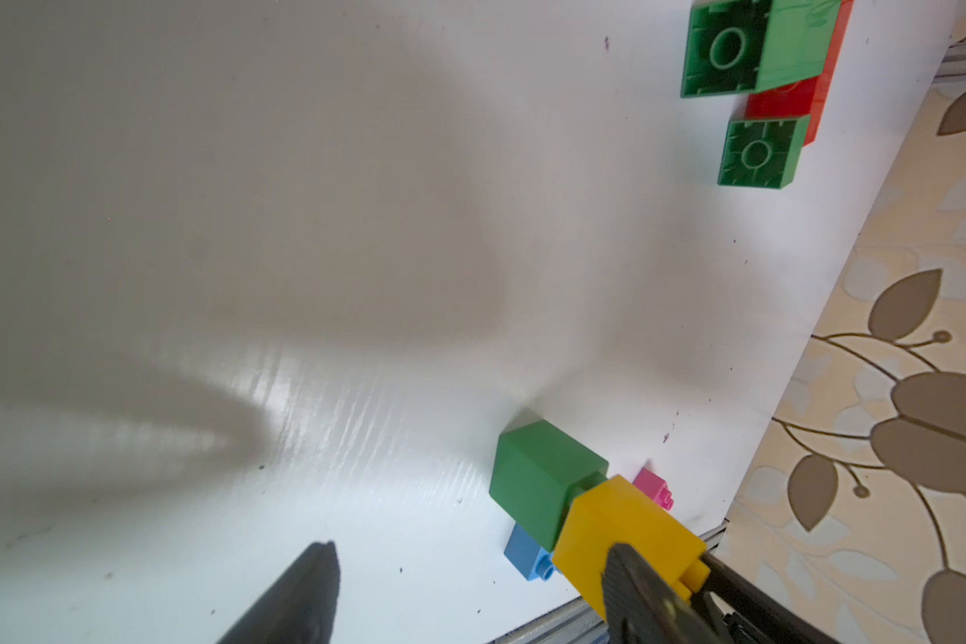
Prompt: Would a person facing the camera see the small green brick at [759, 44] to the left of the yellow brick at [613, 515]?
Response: yes

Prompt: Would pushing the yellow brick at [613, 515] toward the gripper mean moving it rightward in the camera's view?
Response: no

